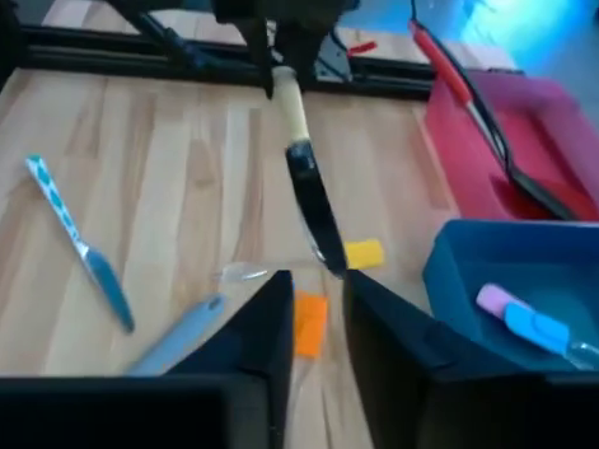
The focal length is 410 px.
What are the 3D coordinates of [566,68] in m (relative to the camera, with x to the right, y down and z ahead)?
(1.642, -0.963, 2.568)

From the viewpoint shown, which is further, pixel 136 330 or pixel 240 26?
pixel 136 330

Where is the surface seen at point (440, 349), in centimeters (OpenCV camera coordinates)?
(2.2, 2.0, 6.7)

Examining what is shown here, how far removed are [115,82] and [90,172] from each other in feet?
0.534

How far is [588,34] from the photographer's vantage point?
291.0cm

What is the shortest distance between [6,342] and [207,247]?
0.597ft

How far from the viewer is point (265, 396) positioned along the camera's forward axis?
55mm

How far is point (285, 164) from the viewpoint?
1.613 feet

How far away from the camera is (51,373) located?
313 mm

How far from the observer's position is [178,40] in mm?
514

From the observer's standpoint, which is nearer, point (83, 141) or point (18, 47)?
point (83, 141)

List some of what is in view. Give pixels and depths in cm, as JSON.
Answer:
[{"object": "knife", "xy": [79, 244], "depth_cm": 37.9}]

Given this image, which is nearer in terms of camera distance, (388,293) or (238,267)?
(388,293)

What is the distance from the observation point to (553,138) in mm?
587

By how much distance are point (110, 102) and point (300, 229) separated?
0.294m

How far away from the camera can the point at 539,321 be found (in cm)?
39.4

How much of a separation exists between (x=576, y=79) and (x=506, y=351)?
9.075 ft

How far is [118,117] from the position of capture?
494 millimetres
